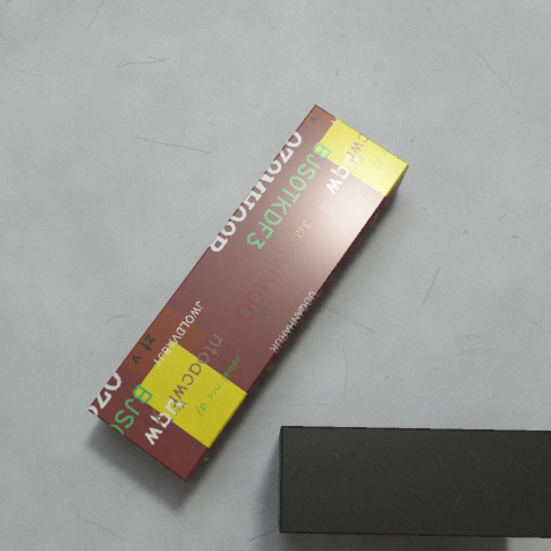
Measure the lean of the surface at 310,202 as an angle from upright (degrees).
90
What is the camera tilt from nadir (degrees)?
14
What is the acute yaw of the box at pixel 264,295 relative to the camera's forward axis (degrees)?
33
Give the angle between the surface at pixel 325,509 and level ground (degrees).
0
